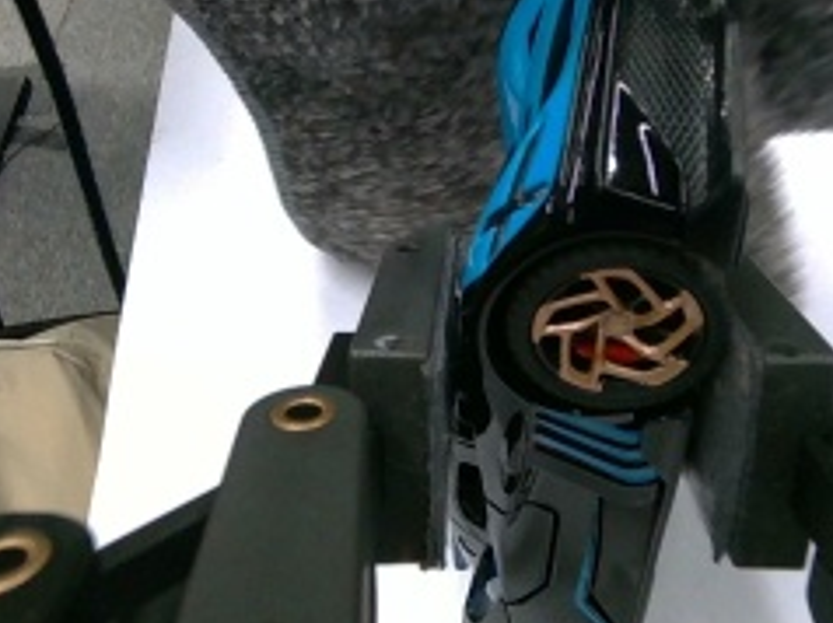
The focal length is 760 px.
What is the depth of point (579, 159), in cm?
7.6
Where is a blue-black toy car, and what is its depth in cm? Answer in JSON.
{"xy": [603, 253], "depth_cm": 7.7}
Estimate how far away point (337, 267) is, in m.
0.239
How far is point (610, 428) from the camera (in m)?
0.086
